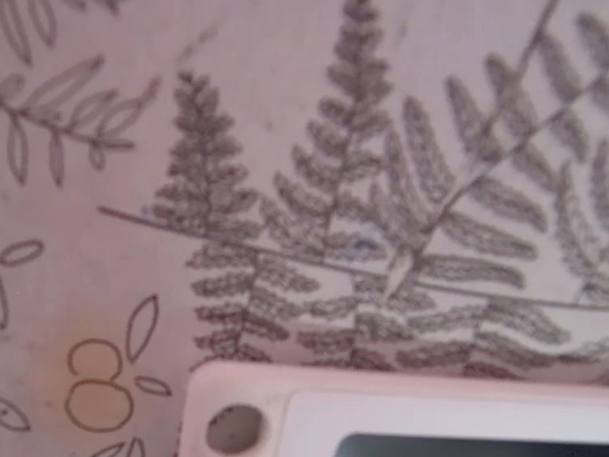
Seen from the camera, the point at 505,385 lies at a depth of 0.08 m.
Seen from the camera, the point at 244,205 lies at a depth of 0.06 m.
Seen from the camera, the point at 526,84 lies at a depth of 0.07 m.
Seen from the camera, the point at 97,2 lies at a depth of 0.05 m.
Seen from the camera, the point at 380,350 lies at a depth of 0.07 m.
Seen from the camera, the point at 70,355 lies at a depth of 0.06 m.
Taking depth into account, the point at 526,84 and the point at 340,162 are 0.02 m apart.
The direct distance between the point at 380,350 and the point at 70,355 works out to 0.04 m.
